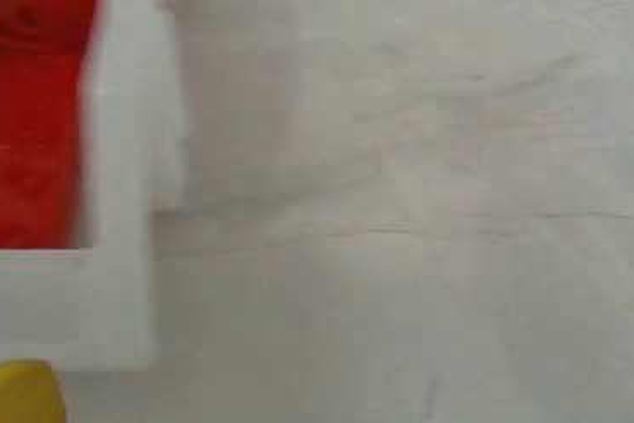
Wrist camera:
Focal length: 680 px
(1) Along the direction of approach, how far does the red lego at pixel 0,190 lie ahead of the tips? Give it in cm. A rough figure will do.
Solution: about 8 cm
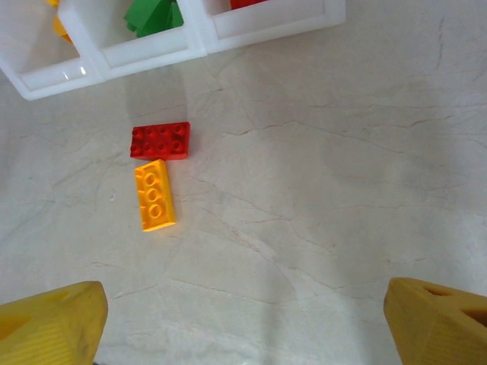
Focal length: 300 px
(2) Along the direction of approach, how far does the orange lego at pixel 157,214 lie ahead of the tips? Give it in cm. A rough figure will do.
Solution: about 17 cm
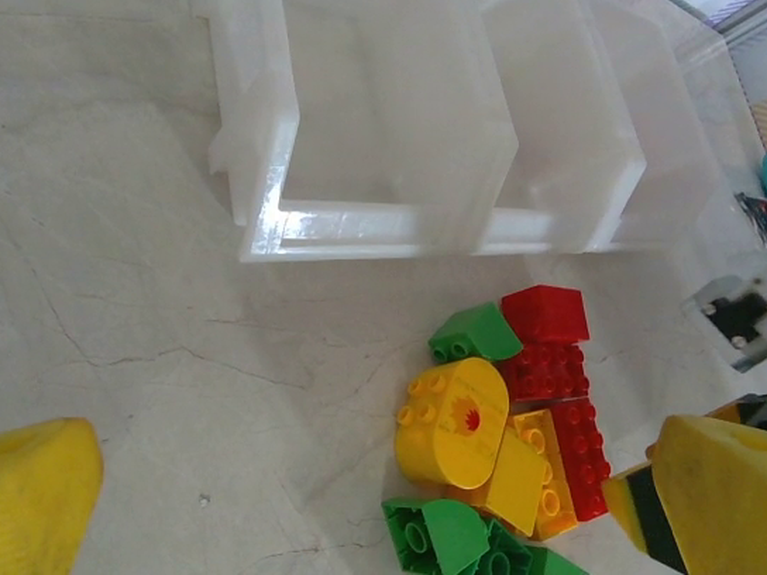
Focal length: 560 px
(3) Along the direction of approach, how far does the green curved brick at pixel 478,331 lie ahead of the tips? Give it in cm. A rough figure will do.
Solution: about 17 cm
